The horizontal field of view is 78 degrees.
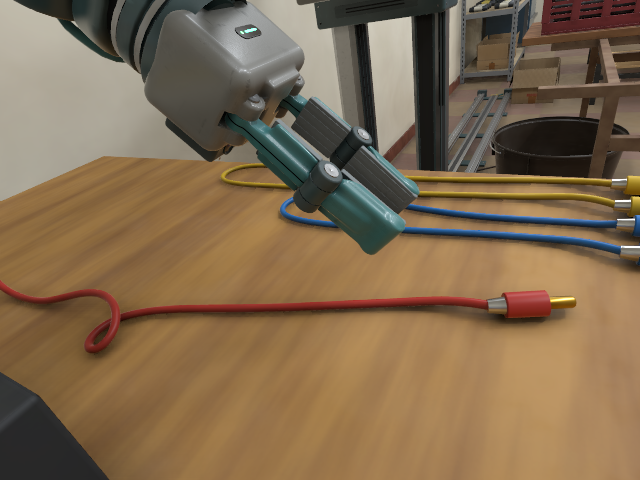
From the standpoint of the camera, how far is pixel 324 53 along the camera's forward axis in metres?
1.599

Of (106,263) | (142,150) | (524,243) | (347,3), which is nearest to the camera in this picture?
(524,243)

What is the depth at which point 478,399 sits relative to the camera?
0.668ft

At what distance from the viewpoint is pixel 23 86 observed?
2.352 ft

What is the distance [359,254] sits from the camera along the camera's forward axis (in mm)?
332

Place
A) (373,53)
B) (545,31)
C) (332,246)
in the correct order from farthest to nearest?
(373,53), (545,31), (332,246)

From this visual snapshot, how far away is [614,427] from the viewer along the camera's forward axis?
0.594 ft

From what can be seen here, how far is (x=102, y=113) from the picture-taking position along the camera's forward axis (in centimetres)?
84.8

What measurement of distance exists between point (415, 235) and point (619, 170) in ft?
6.708

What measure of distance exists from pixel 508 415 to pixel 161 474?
17.5cm

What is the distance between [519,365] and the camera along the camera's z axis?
217mm

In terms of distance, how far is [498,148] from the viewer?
1.336 meters

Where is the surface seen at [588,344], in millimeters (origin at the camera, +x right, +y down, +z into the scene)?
(151, 59, 221)

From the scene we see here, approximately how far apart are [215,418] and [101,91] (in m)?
0.852

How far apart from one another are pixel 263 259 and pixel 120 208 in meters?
0.267

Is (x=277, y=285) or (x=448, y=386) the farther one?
(x=277, y=285)

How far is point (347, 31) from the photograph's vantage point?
1128 millimetres

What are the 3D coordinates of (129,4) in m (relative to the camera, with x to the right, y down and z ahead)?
(-0.088, -0.109, 0.182)

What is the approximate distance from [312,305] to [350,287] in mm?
35

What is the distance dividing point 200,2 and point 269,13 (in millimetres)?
1265

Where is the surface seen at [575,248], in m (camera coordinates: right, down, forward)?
(0.190, 0.006, 0.293)

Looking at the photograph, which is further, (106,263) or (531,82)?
(531,82)

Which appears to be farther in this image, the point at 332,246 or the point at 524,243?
the point at 332,246
